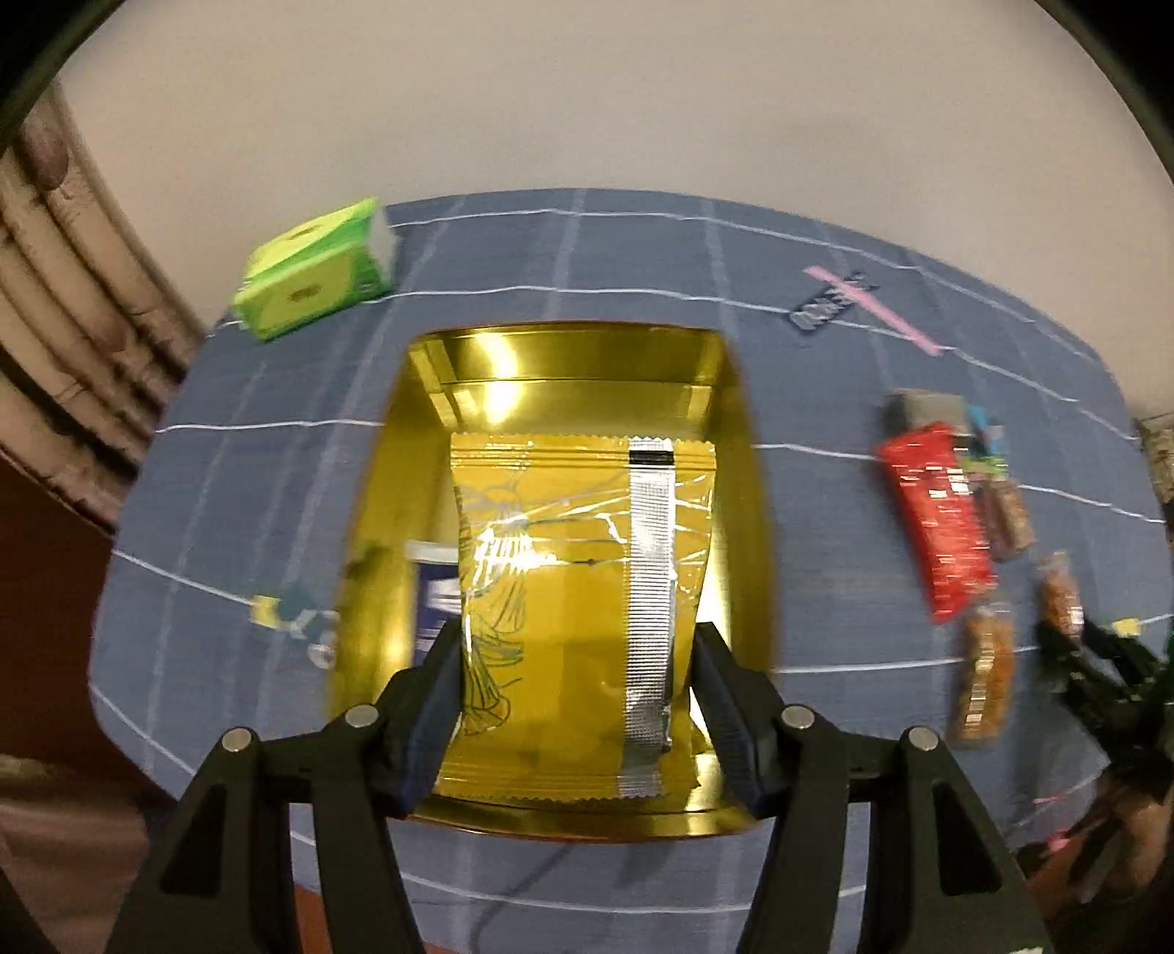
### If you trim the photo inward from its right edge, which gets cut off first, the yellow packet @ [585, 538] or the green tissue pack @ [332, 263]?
The yellow packet

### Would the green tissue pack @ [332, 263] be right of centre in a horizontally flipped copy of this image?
Yes

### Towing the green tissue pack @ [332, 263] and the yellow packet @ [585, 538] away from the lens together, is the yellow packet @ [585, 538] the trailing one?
Yes

